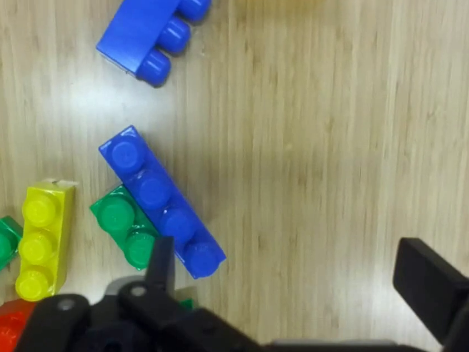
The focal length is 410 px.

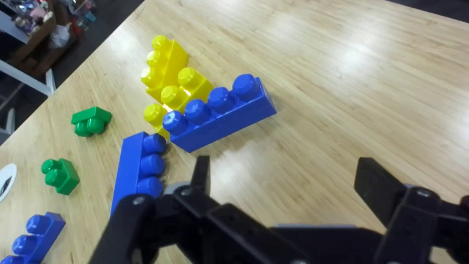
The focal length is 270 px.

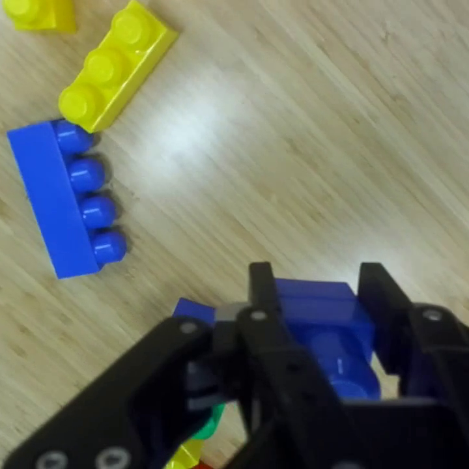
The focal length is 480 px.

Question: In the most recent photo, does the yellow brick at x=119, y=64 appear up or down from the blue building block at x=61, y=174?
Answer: up

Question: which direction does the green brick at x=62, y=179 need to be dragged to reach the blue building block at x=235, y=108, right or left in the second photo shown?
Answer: right

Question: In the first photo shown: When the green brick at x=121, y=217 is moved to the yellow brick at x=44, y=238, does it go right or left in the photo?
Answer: left

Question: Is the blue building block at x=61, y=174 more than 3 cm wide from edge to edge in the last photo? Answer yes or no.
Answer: yes

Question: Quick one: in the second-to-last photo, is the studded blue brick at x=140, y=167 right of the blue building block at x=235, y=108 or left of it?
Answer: left

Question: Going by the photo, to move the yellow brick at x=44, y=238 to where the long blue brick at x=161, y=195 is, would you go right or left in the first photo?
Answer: right

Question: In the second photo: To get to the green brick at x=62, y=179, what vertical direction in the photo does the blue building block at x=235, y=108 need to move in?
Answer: down

